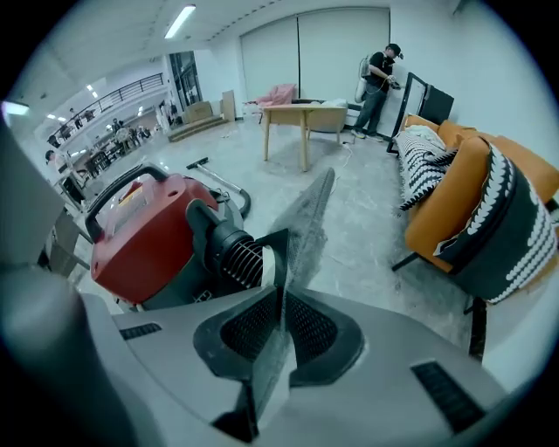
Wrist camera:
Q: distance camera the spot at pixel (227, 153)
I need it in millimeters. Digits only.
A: 1396
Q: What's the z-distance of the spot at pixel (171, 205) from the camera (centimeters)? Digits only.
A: 11.1
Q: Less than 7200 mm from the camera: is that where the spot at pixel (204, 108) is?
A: Yes
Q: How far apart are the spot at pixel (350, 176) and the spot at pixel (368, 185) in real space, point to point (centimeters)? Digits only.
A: 15.0
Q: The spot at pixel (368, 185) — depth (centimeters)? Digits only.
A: 84.1
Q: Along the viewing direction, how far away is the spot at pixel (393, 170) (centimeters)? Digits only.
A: 101.6
